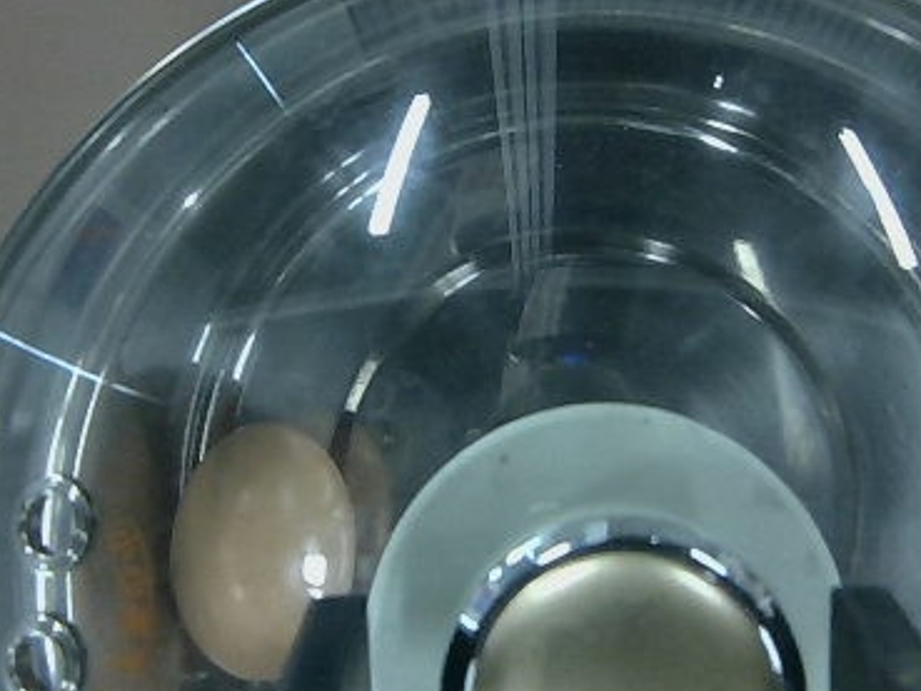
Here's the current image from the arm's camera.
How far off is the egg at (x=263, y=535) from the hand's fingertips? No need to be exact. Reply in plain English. The distance separating the egg at (x=263, y=535) from the fingertips is 9 cm.
